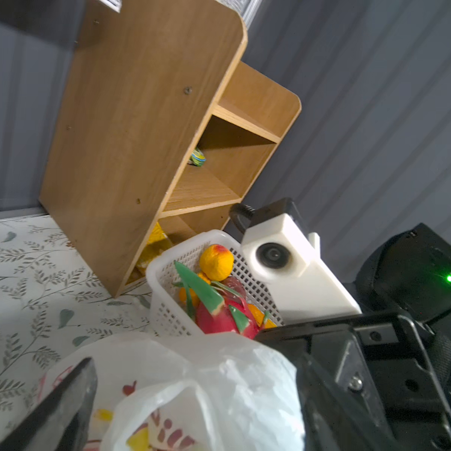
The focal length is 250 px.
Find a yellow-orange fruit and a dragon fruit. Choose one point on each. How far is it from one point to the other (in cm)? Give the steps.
Yellow-orange fruit: at (217, 261), depth ≈ 48.1 cm
Dragon fruit: at (217, 316), depth ≈ 39.0 cm
Offset across the image ≈ 6.8 cm
Depth offset = 48.1 - 39.0 = 9.1 cm
Total distance = √(offset across the image² + depth offset²) = √(6.8² + 9.1²) = 11.4 cm
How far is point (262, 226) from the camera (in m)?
0.157
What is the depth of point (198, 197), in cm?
48.3
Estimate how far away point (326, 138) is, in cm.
54.5
